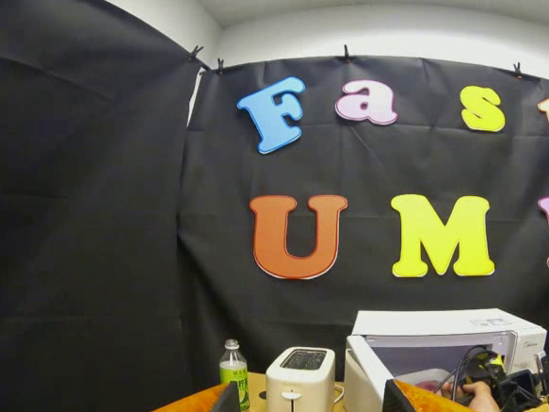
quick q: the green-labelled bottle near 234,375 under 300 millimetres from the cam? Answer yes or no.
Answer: No
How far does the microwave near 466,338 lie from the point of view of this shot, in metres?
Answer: Approximately 0.441 metres
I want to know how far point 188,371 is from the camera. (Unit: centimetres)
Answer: Approximately 91.3 centimetres
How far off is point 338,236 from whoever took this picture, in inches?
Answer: Approximately 37.1 inches
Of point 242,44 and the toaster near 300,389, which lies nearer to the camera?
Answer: The toaster near 300,389
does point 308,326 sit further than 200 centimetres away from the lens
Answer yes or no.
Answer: No
